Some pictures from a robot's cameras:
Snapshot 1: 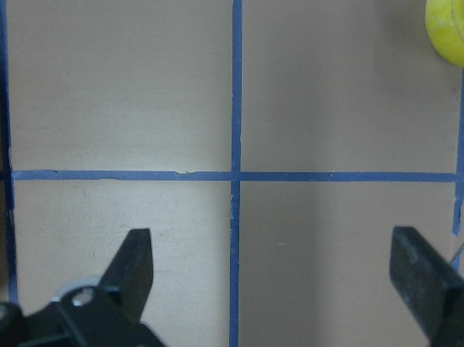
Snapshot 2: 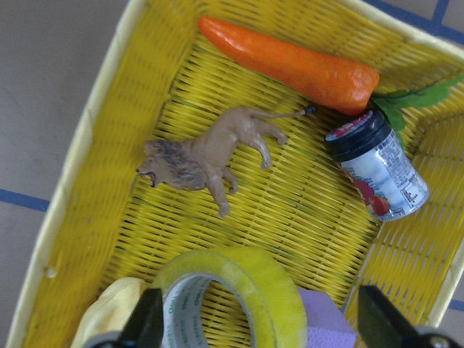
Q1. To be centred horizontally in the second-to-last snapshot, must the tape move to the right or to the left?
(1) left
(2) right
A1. 1

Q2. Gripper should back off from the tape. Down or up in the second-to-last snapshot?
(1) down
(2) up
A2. 1

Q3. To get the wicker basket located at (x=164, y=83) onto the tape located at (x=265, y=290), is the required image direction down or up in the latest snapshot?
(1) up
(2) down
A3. 2

